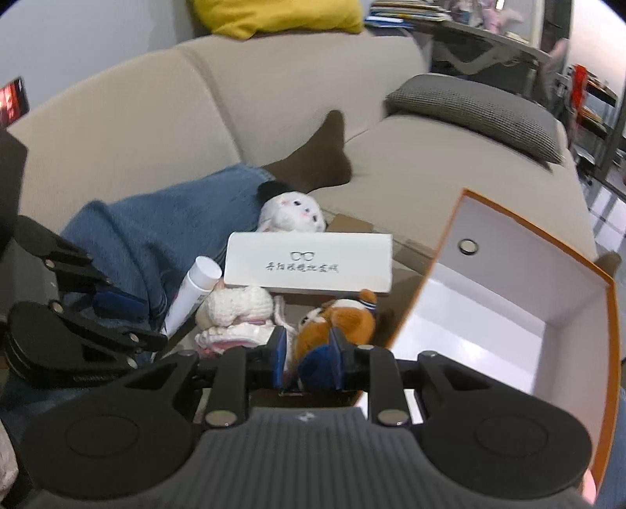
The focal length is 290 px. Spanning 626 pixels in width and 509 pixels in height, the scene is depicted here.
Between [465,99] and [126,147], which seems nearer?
[126,147]

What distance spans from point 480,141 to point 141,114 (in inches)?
29.10

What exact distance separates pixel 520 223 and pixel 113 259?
386 millimetres

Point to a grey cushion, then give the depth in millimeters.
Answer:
(477, 114), 603 millimeters

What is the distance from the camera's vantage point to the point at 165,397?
6.0cm

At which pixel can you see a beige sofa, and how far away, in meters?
(137,137), 0.315 meters

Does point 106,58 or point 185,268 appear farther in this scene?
point 106,58

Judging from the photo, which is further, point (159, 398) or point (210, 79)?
point (210, 79)

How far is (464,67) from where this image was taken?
990 millimetres

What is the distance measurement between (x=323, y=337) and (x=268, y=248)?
0.348 feet

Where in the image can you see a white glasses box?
(308, 266)

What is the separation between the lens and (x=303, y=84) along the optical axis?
481mm

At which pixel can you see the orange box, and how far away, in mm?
(488, 313), 301 mm

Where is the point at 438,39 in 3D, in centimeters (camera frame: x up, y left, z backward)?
(102.4, -55.6, -94.5)

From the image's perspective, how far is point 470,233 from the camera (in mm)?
279

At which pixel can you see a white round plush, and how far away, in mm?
[291, 213], 309 mm

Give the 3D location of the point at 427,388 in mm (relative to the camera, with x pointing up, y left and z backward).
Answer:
(-34, -31, -73)

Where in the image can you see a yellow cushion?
(273,15)

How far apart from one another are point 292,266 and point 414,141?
50.5 centimetres

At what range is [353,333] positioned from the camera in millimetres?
187

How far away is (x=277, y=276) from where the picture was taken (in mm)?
253

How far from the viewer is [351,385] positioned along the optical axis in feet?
0.296

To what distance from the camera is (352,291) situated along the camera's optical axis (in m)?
0.240
